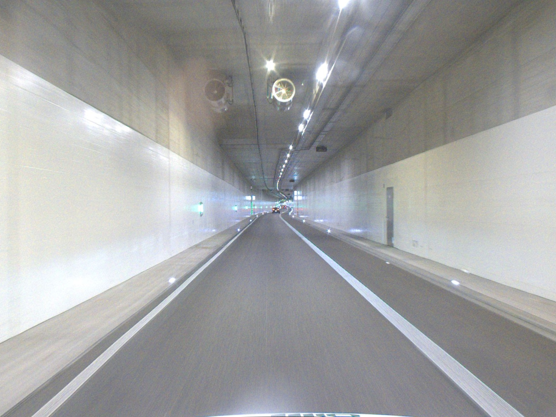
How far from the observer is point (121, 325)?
7.34 metres

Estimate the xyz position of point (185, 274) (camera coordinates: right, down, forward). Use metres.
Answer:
(-2.12, 1.43, 12.92)

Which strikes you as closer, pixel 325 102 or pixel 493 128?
pixel 493 128

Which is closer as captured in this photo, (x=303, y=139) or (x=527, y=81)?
(x=527, y=81)

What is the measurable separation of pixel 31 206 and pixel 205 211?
1846cm

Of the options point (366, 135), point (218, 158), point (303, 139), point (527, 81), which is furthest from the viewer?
point (218, 158)

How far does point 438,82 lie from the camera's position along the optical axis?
49.7 ft

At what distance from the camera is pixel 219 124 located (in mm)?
29234

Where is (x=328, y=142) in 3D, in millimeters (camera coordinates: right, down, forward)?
(2931, -3623, 32200)

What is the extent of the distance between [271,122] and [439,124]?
14.9 meters

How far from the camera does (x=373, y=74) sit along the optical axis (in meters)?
14.8

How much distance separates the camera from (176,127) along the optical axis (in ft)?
58.4

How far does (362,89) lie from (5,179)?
12.4 meters

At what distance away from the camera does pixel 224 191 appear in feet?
119

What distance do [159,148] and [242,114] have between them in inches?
530

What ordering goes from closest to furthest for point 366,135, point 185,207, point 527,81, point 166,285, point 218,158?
1. point 527,81
2. point 166,285
3. point 185,207
4. point 366,135
5. point 218,158

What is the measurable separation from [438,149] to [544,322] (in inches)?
325

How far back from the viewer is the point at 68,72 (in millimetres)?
8169

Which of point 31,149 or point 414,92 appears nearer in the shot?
point 31,149

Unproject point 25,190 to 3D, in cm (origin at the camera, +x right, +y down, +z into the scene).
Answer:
(-297, -20, 664)

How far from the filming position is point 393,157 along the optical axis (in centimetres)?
2080

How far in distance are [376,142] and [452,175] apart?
1012cm

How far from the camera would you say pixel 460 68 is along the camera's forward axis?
533 inches
